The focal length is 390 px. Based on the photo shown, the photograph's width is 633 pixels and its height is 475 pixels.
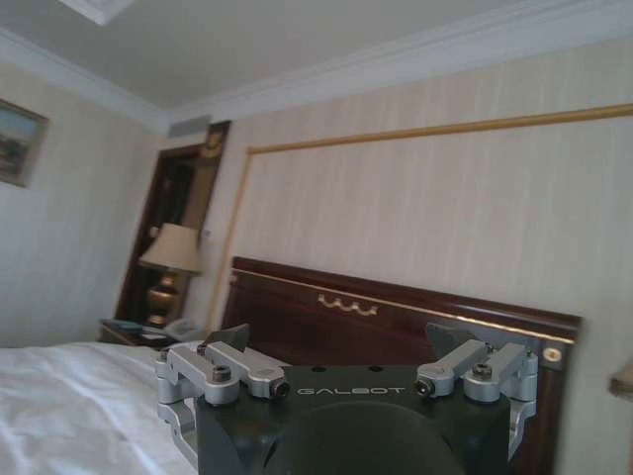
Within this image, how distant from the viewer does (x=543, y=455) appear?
1.242m

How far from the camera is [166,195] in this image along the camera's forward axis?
3.711 meters

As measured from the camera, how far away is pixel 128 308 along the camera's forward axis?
368.3cm

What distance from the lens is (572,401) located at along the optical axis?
127.7 cm
